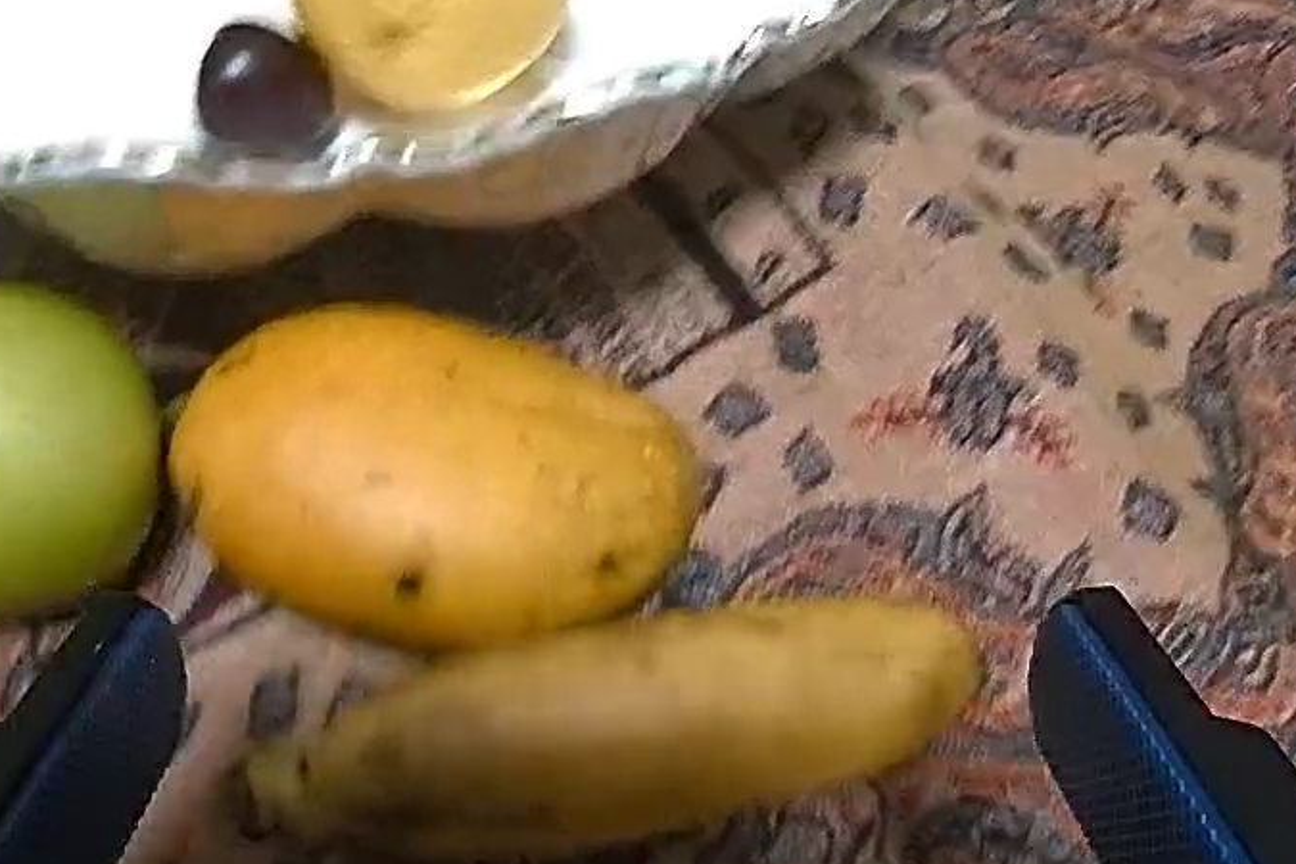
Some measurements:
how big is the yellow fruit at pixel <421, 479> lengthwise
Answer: 7.3cm
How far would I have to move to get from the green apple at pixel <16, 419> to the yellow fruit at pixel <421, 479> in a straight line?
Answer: 5.6cm
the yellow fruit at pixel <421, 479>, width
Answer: 4.6cm
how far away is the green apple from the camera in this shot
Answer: 14.5cm
